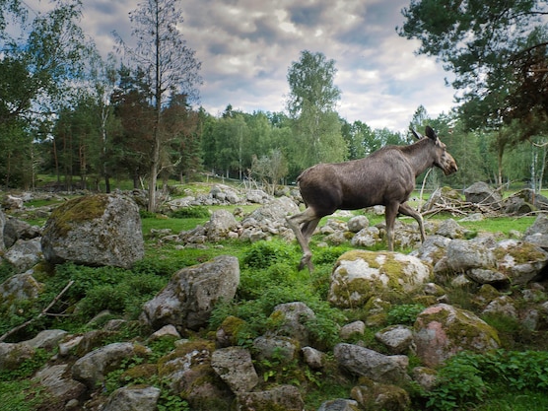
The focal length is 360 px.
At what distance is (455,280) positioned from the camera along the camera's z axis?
5.38 meters

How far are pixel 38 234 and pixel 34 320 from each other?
8.63 meters

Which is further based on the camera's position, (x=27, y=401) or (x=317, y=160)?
(x=317, y=160)

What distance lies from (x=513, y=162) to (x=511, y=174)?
130 inches

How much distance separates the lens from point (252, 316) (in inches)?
187

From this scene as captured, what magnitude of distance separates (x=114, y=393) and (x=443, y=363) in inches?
132

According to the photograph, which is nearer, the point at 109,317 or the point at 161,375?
the point at 161,375

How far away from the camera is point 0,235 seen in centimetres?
1284

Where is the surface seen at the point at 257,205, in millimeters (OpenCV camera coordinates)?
(-1565, -1, 33925)

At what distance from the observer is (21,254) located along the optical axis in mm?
9139

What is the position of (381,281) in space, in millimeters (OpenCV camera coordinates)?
(1697, 1195, 5605)

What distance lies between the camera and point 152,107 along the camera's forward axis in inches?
989

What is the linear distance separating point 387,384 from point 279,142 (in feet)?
228

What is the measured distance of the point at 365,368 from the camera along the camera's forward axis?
3.65m

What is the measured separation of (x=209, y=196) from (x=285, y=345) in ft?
112

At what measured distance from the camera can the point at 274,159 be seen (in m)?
50.3

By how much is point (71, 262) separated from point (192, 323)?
4.04m

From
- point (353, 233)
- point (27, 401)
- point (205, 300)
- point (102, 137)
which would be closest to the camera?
point (27, 401)

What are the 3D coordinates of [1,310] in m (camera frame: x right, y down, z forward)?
(-4.99, 1.93, 6.46)

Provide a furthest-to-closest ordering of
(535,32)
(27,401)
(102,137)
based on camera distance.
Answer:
(102,137) → (535,32) → (27,401)

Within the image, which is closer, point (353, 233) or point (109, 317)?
point (109, 317)

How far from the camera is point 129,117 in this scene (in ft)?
81.3

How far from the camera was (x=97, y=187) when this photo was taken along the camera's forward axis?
47.8 metres
